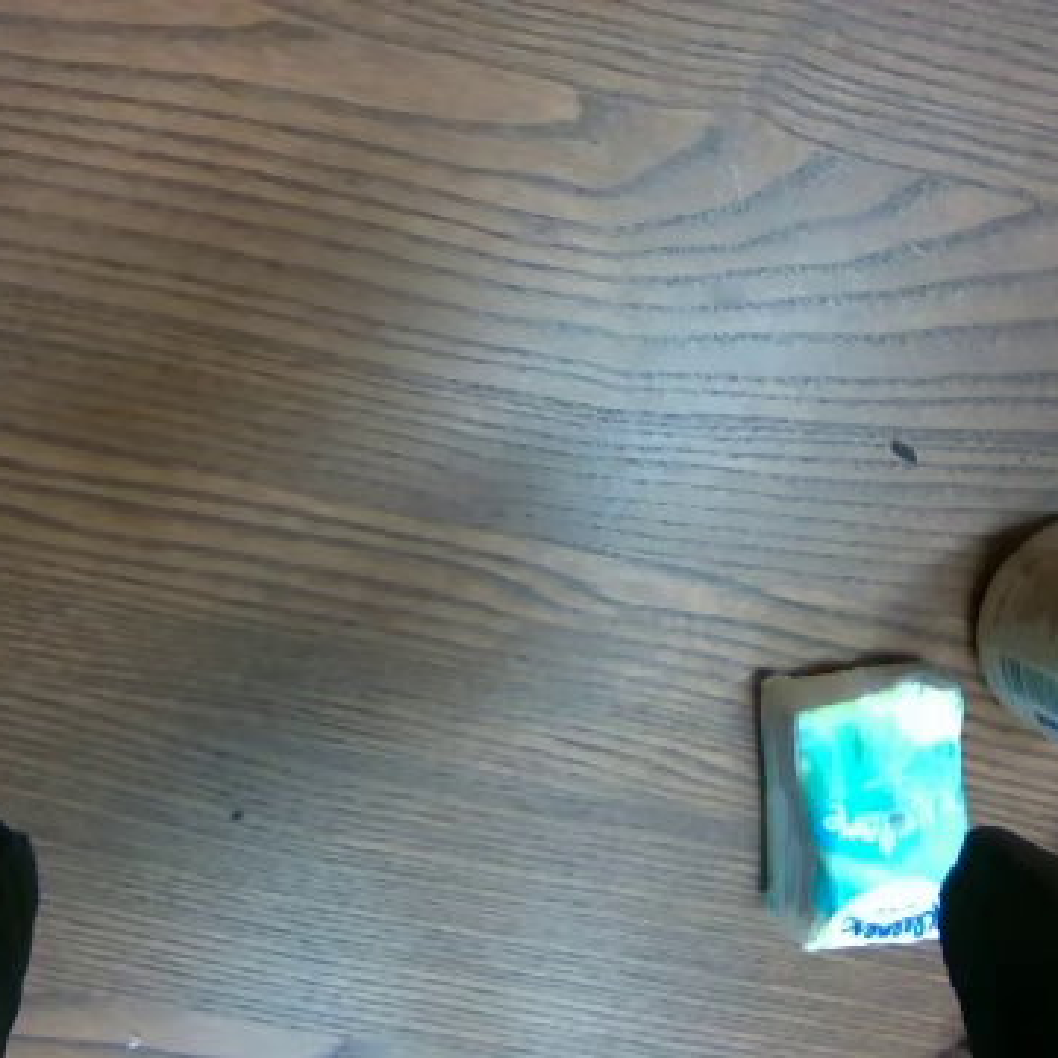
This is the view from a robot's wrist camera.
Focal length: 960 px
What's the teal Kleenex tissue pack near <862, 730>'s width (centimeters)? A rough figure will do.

5 cm.

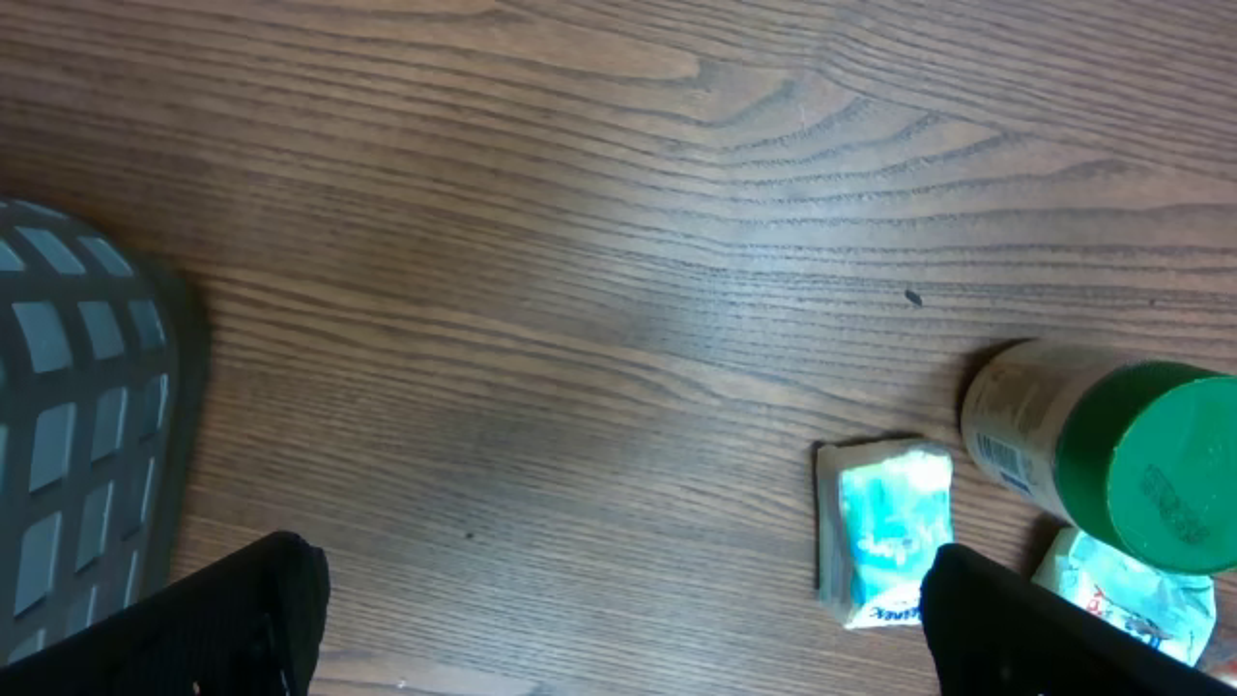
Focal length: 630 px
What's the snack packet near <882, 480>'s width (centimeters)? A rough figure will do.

5 cm.

